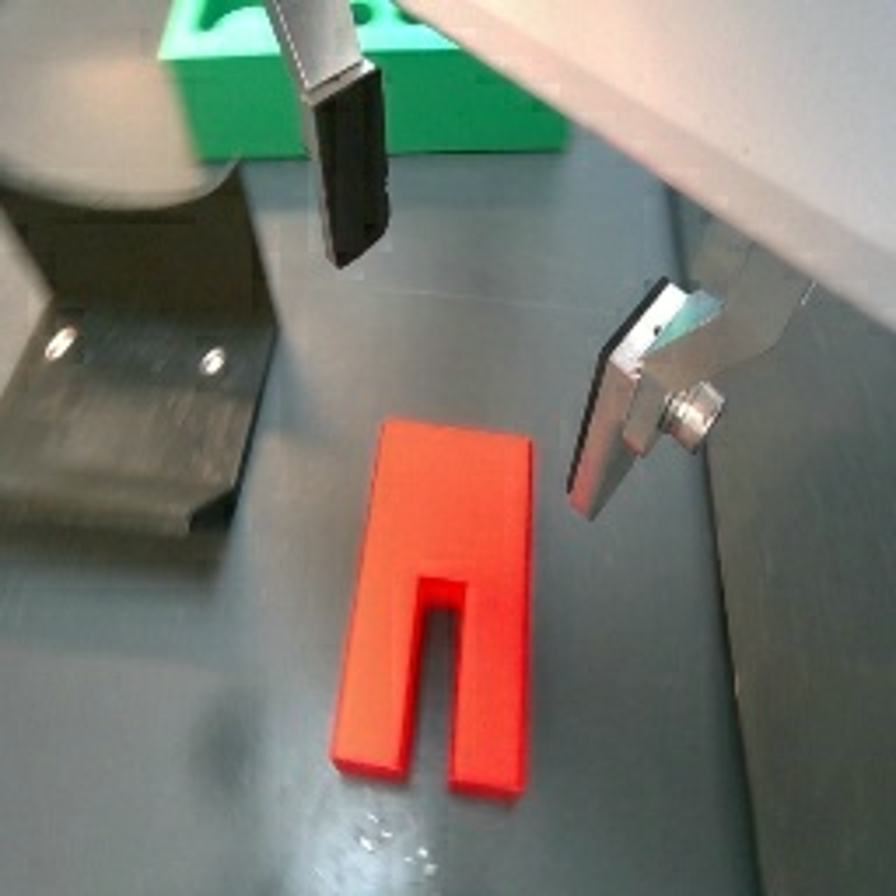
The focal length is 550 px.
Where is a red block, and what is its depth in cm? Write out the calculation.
Location: (449, 519)
Edges: (357, 594), (526, 619)
Apparent size = sqrt((526 - 357)^2 + (619 - 594)^2) = 171 px
Physical size ≈ 6.1 cm
Distance from the camera = focal length * physical size / apparent size = 550 * 6.1 / 171 = 19.6 cm
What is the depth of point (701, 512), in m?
0.238
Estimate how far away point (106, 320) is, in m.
0.270
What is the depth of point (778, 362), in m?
0.228
